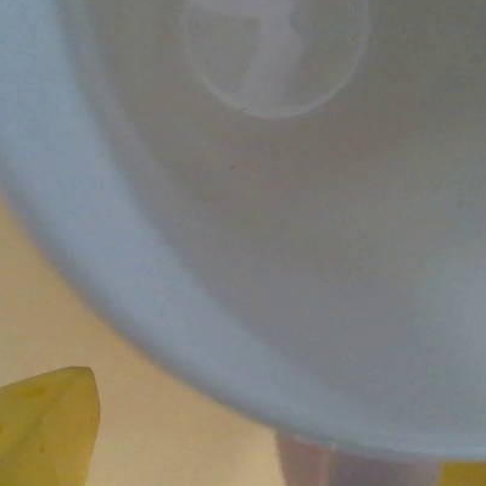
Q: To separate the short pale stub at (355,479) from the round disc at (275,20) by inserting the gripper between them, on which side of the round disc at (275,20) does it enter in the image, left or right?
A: right
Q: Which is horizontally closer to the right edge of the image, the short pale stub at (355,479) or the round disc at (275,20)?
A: the short pale stub
